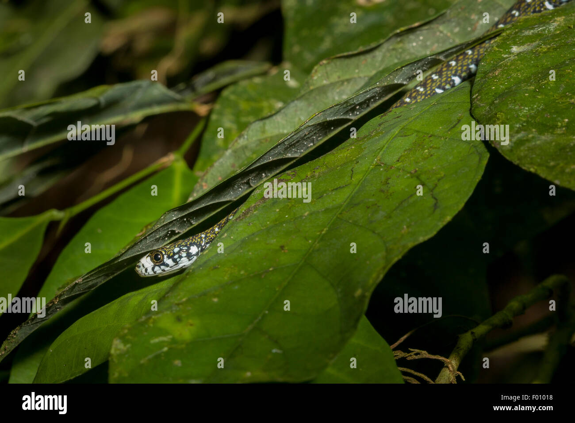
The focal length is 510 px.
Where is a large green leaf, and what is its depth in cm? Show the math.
Position in the image: (308, 255)
Endpoints: (113, 379), (469, 117)
Size in the image = √((469 - 113)² + (379 - 117)²) = 442 px
Physical size ≈ 16.8 cm
Distance from the camera = focal length × physical size / size in the image = 510 × 16.8 / 442 = 19.4 cm
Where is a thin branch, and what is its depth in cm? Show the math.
Position in the image: (500, 323)
Endpoints: (435, 380), (563, 275)
Size in the image = √((563 - 435)² + (380 - 275)²) = 166 px
Physical size ≈ 8.3 cm
Distance from the camera = focal length × physical size / size in the image = 510 × 8.3 / 166 = 25.5 cm
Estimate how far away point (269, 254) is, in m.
0.205
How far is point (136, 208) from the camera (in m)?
0.333
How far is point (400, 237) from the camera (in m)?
0.185
